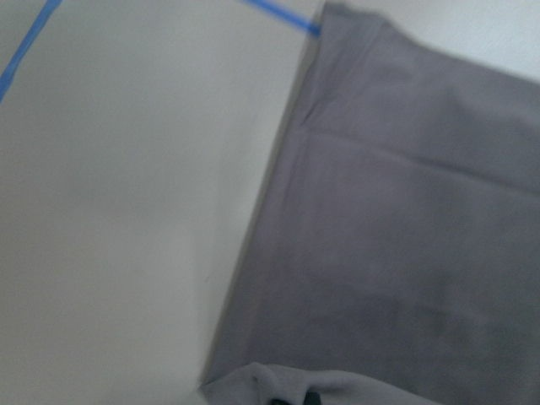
**How far into the scene is the surface at (39, 211), counting from the camera? Use a full sentence.**
The distance between the lens and the surface at (39, 211) is 11.2 in.

**What's the range from the camera to the surface at (105, 251)? Use a full sentence.**
The z-distance from the camera to the surface at (105, 251) is 11.2 in.

**Check: the surface at (338, 224) nearer than 6 in to camera? True or false?**
false

**Tell me how far into the scene the surface at (434, 369) sits, measured from the camera. Use a full sentence.**
The depth of the surface at (434, 369) is 11.4 in.

**How far does the surface at (434, 369) sit from the surface at (43, 197)? Use a full sentence.**
A straight line from the surface at (43, 197) to the surface at (434, 369) would be 12.4 in long.

**Let me know the depth of the surface at (1, 291). Use a full sentence.**
The surface at (1, 291) appears at a camera distance of 10.8 in.

